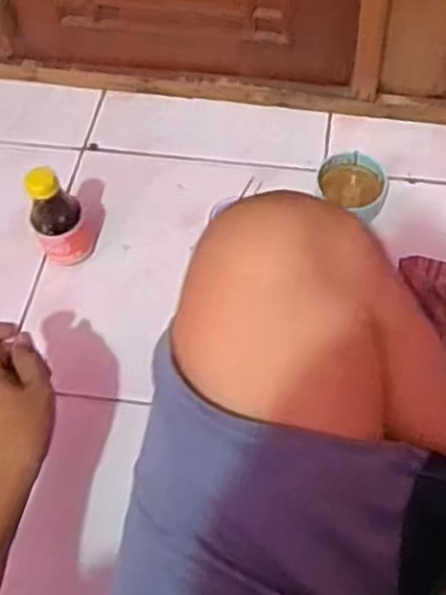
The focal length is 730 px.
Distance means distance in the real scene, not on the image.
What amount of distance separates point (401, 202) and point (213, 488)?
19.33 inches

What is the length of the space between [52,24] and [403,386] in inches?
25.89

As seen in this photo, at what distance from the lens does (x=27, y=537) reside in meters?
0.72

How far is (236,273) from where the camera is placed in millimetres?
456

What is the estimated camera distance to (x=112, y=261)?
867mm

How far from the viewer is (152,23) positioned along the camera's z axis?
2.862ft

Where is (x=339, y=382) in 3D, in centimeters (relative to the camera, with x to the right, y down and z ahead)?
(7.4, 5.1, 47.2)

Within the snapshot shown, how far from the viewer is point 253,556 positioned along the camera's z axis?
1.563ft

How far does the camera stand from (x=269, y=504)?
0.47 metres

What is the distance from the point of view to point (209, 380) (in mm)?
456

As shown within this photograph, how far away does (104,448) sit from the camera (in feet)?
2.56

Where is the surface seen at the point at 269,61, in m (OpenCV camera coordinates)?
(0.057, -0.293, 0.876)

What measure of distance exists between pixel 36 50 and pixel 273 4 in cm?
33.2

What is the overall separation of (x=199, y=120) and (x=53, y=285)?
29.4 cm

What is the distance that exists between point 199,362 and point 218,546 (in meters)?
0.11

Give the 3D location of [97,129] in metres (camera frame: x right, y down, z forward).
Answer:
(-0.164, -0.222, 0.960)

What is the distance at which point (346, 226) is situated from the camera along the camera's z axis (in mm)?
482

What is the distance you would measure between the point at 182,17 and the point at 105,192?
0.760 feet
